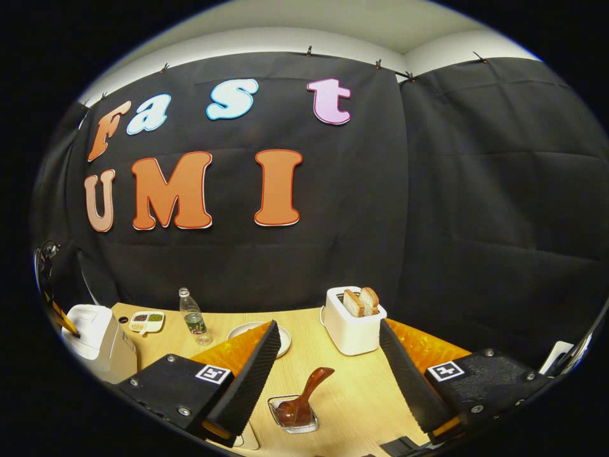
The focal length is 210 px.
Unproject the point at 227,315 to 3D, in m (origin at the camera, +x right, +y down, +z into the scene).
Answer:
(-0.308, 0.375, 0.686)

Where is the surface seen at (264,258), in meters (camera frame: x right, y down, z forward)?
(-0.151, 0.126, 0.740)

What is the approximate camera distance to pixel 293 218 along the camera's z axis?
2.417 feet

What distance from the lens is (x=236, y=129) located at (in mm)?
634

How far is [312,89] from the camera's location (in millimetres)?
654

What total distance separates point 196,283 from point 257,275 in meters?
0.256

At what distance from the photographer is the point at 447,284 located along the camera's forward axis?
604 millimetres

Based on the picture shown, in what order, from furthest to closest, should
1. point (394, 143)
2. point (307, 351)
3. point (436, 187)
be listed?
1. point (394, 143)
2. point (436, 187)
3. point (307, 351)

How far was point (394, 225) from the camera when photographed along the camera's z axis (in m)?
0.820

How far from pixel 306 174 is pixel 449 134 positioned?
0.606 metres

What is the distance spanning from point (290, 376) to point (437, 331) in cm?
62.1

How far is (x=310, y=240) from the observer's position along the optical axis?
2.499 ft

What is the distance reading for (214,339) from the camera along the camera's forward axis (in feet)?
1.734

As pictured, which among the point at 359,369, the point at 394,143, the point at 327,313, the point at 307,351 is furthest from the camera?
the point at 394,143

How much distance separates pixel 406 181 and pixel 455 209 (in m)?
0.278

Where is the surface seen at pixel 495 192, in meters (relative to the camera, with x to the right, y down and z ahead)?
(0.608, -0.142, 0.431)

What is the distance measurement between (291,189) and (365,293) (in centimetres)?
46.5

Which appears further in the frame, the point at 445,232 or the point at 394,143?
the point at 394,143

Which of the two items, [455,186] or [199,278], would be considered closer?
[455,186]

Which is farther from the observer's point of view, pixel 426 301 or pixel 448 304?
pixel 426 301

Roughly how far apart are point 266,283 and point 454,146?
95.2 cm

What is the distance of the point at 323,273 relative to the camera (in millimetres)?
795

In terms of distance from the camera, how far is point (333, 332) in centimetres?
51.1
